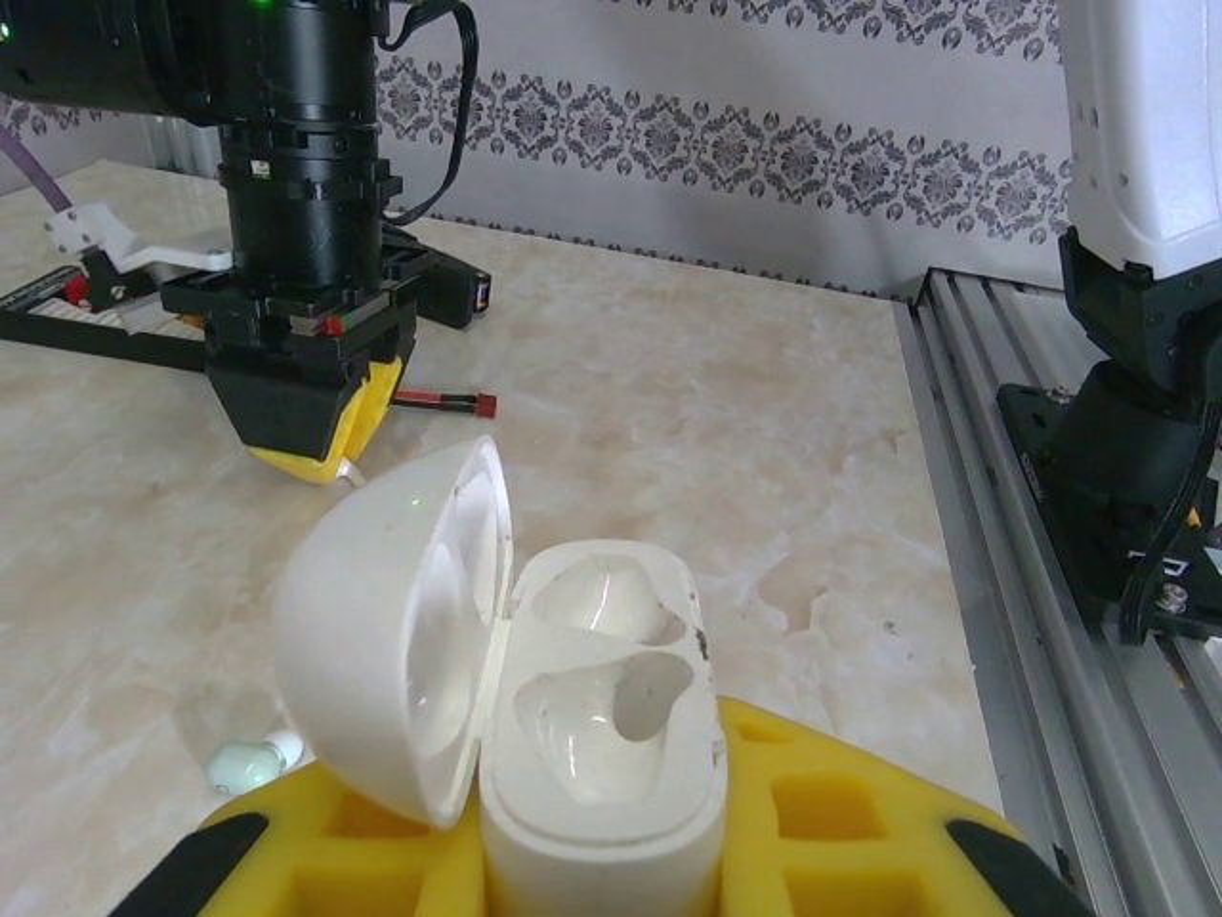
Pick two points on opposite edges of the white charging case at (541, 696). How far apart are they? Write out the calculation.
Physical size ≈ 4.2 cm
Edges: (328, 514), (720, 849)
Size in the image = √((720 - 328)² + (849 - 514)²) = 516 px
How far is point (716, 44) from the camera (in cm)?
59.7
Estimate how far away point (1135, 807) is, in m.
0.254
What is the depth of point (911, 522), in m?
0.369
